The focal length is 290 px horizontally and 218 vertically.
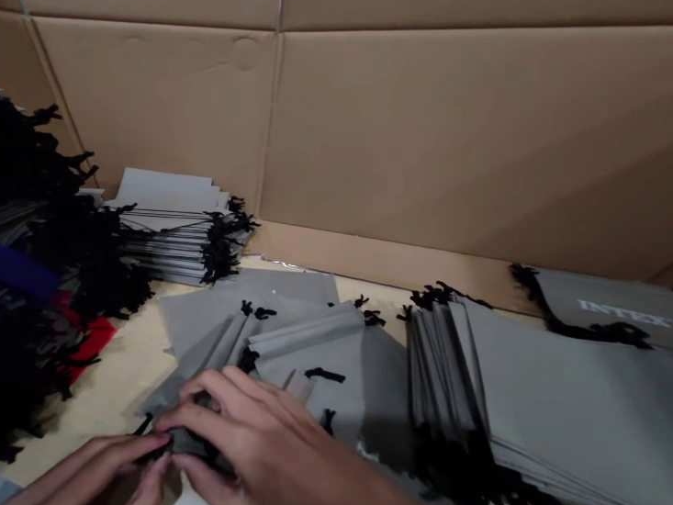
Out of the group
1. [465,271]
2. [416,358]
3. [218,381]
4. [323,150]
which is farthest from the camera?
[465,271]

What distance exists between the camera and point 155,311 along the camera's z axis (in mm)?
368

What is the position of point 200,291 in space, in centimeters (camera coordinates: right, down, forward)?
(-21.0, 8.6, 42.5)

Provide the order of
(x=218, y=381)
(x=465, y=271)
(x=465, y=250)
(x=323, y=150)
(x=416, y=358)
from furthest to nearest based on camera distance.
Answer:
(x=465, y=250), (x=465, y=271), (x=323, y=150), (x=416, y=358), (x=218, y=381)

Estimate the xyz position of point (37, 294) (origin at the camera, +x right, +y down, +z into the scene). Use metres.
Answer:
(-0.274, 0.056, 0.205)

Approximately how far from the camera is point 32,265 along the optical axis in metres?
0.197

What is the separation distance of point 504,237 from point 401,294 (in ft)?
0.990

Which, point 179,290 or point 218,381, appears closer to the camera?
point 218,381

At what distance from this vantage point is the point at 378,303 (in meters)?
0.499

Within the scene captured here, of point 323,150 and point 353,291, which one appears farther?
point 323,150

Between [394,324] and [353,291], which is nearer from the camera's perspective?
[394,324]

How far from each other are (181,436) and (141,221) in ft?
1.114

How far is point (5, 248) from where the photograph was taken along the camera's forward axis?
6.66 inches

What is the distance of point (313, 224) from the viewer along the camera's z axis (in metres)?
0.669

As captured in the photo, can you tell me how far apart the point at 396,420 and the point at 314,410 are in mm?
84

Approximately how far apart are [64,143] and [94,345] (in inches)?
17.50

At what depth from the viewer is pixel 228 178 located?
0.568 m

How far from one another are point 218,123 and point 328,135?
0.685 ft

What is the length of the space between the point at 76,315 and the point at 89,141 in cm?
42.3

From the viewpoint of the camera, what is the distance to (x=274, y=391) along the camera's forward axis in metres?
0.267

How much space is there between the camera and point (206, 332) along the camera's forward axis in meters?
0.354

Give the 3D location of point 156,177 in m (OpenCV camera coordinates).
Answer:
(-0.340, -0.195, 0.481)

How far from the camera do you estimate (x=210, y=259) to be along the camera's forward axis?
415mm
